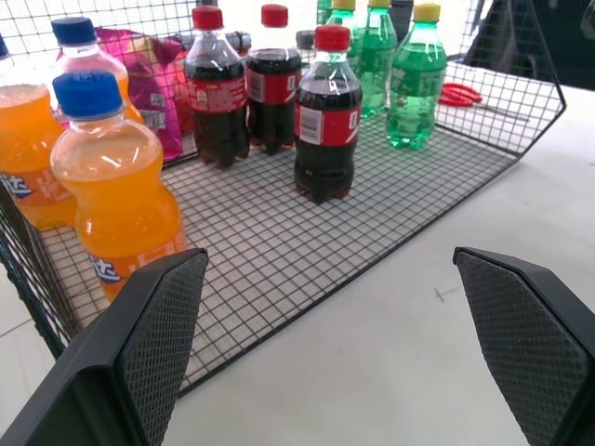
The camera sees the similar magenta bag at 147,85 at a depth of 0.423 m.
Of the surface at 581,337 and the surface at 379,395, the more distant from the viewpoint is the surface at 379,395.
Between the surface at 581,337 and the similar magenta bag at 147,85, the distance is 0.465 m.
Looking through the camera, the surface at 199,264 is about 0.098 m away.
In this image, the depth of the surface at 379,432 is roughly 0.201 m.
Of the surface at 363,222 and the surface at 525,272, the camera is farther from the surface at 363,222.
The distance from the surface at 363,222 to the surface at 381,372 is 0.156 m.
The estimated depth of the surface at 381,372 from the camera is 0.230 m.
